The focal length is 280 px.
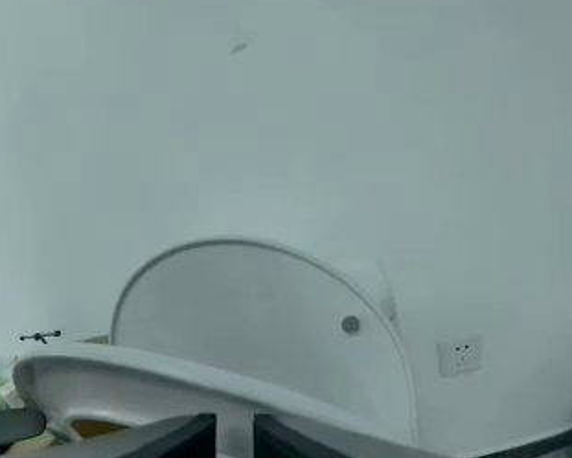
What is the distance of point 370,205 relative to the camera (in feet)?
1.38

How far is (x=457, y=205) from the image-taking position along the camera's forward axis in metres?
0.40

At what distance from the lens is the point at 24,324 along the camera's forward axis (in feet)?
2.03

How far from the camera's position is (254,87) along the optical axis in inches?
15.79

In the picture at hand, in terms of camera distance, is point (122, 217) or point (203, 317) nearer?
point (203, 317)

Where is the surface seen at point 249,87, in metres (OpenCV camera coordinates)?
(-0.049, -0.213, 0.402)

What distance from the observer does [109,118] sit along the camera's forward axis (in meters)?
0.44

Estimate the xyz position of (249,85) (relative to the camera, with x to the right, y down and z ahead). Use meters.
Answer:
(-0.049, -0.216, 0.401)

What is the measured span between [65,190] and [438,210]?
701 mm

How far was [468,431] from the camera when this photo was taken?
0.49 metres

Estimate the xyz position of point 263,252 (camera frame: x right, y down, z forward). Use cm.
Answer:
(-1.8, 2.0, 23.0)

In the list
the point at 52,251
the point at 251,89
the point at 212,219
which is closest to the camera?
the point at 251,89

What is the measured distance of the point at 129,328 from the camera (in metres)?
0.27

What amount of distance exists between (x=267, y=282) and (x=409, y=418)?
0.19 meters

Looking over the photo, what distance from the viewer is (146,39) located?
1.297 feet

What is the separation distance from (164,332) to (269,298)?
12.8 centimetres

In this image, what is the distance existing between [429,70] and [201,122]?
34.1 cm

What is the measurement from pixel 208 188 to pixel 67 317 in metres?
0.56

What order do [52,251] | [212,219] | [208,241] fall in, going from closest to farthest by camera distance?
[208,241]
[212,219]
[52,251]

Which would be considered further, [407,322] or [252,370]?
[407,322]

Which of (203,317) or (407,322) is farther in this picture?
(407,322)

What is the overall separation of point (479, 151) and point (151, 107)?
509 mm

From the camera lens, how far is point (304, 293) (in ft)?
0.74
